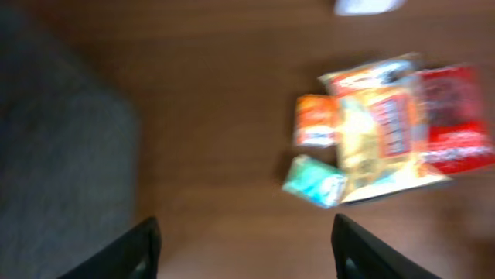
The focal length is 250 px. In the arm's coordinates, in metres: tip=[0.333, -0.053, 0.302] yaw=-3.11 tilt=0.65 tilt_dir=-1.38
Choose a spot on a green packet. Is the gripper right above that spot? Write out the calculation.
Green packet: at (315, 182)
Spot straight below the gripper: (269, 197)
Error right in the picture ≈ 0.068 m
Error up in the picture ≈ 0.023 m
Picture right, in the arm's axes = (cos(yaw), sin(yaw)) = (cos(-3.11), sin(-3.11)) = (-1.000, -0.032)
Picture up, in the arm's axes = (-sin(yaw), cos(yaw)) = (0.032, -1.000)
Move = error right × picture right + error up × picture up = 0.068 × (-1.000, -0.032) + 0.023 × (0.032, -1.000) = (-0.067, -0.025) m
New position = tip + move = (0.333, -0.053) + (-0.067, -0.025) = (0.266, -0.078) m
Distance to move = √((-0.067)² + (-0.025)²) = 0.072 m
Lined up (within 0.02 m)? 0.072 ≥ 0.02, so no
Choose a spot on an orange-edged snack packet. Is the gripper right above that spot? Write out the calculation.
Orange-edged snack packet: at (317, 105)
Spot straight below the gripper: (269, 197)
Error right in the picture ≈ 0.074 m
Error up in the picture ≈ 0.140 m
Picture right, in the arm's axes = (cos(yaw), sin(yaw)) = (cos(-3.11), sin(-3.11)) = (-1.000, -0.032)
Picture up, in the arm's axes = (-sin(yaw), cos(yaw)) = (0.032, -1.000)
Move = error right × picture right + error up × picture up = 0.074 × (-1.000, -0.032) + 0.140 × (0.032, -1.000) = (-0.070, -0.142) m
New position = tip + move = (0.333, -0.053) + (-0.070, -0.142) = (0.263, -0.195) m
Distance to move = √((-0.070)² + (-0.142)²) = 0.158 m
Lined up (within 0.02 m)? 0.158 ≥ 0.02, so no
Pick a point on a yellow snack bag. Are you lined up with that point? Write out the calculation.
Yellow snack bag: at (377, 88)
Spot straight below the gripper: (269, 197)
Error right in the picture ≈ 0.155 m
Error up in the picture ≈ 0.155 m
Picture right, in the arm's axes = (cos(yaw), sin(yaw)) = (cos(-3.11), sin(-3.11)) = (-1.000, -0.032)
Picture up, in the arm's axes = (-sin(yaw), cos(yaw)) = (0.032, -1.000)
Move = error right × picture right + error up × picture up = 0.155 × (-1.000, -0.032) + 0.155 × (0.032, -1.000) = (-0.150, -0.160) m
New position = tip + move = (0.333, -0.053) + (-0.150, -0.160) = (0.183, -0.213) m
Distance to move = √((-0.150)² + (-0.160)²) = 0.219 m
Lined up (within 0.02 m)? 0.219 ≥ 0.02, so no
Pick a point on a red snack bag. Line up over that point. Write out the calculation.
Red snack bag: at (459, 152)
Spot straight below the gripper: (269, 197)
Error right in the picture ≈ 0.269 m
Error up in the picture ≈ 0.067 m
Picture right, in the arm's axes = (cos(yaw), sin(yaw)) = (cos(-3.11), sin(-3.11)) = (-1.000, -0.032)
Picture up, in the arm's axes = (-sin(yaw), cos(yaw)) = (0.032, -1.000)
Move = error right × picture right + error up × picture up = 0.269 × (-1.000, -0.032) + 0.067 × (0.032, -1.000) = (-0.267, -0.076) m
New position = tip + move = (0.333, -0.053) + (-0.267, -0.076) = (0.066, -0.129) m
Distance to move = √((-0.267)² + (-0.076)²) = 0.278 m
Already lined up (within 0.02 m)? 0.278 ≥ 0.02, so no
